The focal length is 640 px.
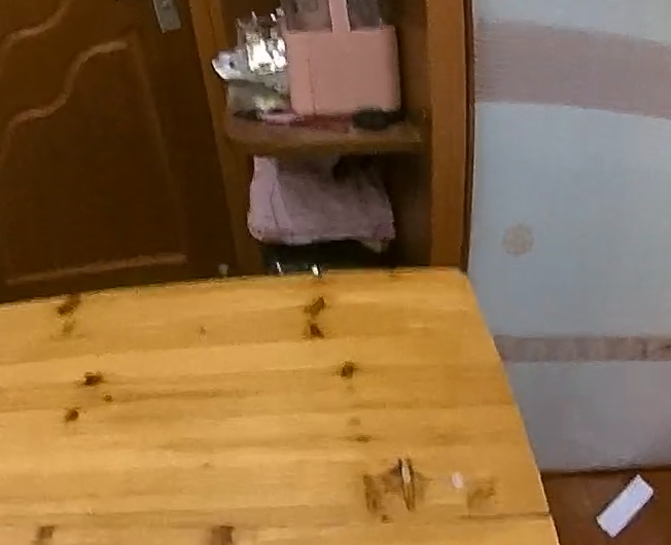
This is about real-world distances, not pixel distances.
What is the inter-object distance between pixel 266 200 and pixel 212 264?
1.640ft

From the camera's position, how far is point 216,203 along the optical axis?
1629mm

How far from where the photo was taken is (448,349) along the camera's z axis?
0.578 metres

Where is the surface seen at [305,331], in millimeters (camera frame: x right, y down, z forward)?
(-29, 57, 605)

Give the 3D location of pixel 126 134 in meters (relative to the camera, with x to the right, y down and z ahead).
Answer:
(-0.496, -0.366, 1.500)

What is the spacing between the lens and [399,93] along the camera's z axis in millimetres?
1015

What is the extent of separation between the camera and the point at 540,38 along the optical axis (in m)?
0.819

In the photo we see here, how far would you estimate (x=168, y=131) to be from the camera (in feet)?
4.955

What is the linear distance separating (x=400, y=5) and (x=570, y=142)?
0.313 m

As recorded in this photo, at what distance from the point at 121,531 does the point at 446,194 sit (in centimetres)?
67.4

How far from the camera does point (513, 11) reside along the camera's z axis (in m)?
0.799

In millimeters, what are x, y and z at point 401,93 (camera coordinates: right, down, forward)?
(119, -301, 1018)

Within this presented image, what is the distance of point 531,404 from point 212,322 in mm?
777

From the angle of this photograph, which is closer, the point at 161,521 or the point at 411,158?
the point at 161,521

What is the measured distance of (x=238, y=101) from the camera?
1150mm

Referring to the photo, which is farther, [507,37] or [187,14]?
[187,14]

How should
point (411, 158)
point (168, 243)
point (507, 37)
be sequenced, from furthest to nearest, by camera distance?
point (168, 243) > point (411, 158) > point (507, 37)

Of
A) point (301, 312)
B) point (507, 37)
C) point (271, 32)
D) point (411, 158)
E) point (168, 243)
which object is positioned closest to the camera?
point (301, 312)

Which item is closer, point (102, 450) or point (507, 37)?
point (102, 450)

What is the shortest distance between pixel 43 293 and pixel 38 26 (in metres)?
0.801

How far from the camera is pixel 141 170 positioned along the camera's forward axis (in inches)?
61.11

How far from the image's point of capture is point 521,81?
85.3 centimetres

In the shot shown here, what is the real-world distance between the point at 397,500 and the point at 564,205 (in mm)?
678
